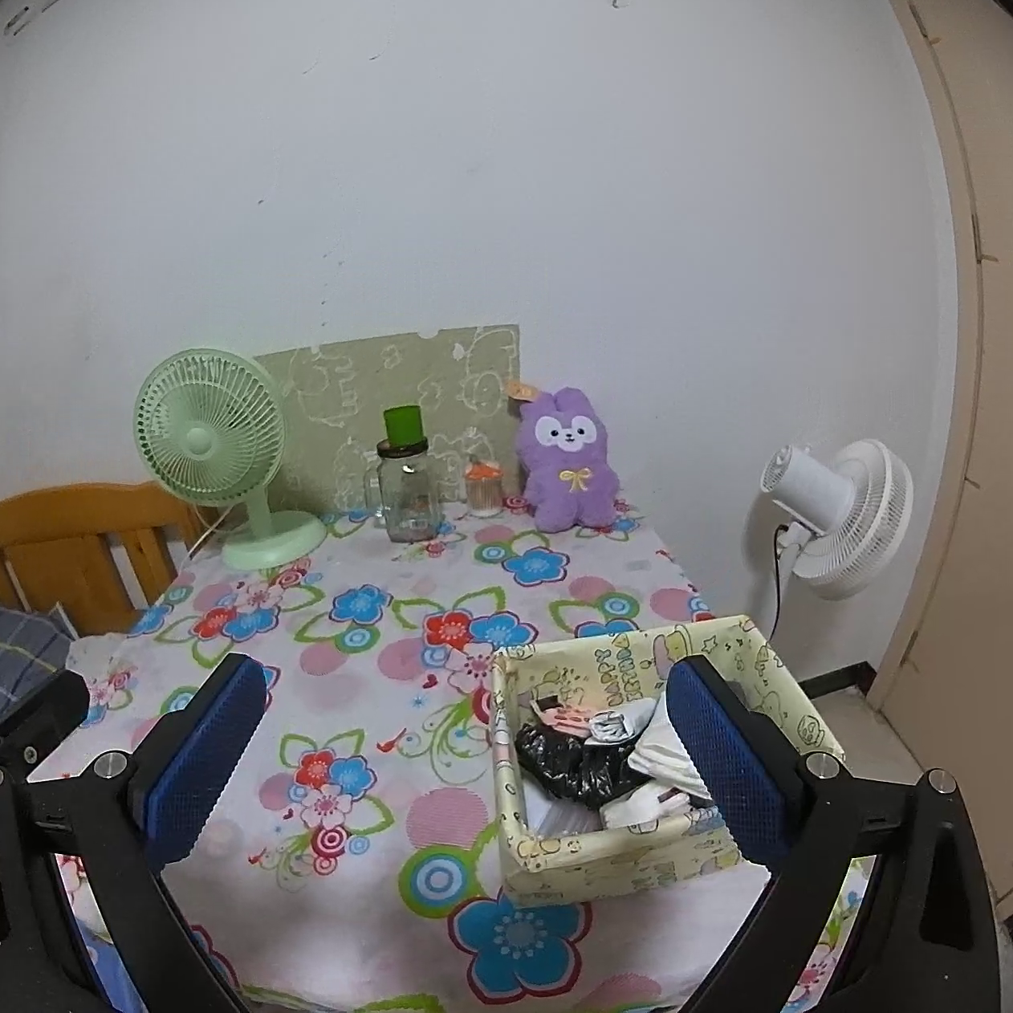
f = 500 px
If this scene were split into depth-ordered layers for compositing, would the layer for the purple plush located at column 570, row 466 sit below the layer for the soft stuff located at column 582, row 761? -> yes
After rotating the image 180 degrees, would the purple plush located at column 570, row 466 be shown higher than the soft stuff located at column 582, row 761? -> no
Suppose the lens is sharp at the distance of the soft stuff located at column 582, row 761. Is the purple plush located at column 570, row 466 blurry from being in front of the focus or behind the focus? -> behind the focus
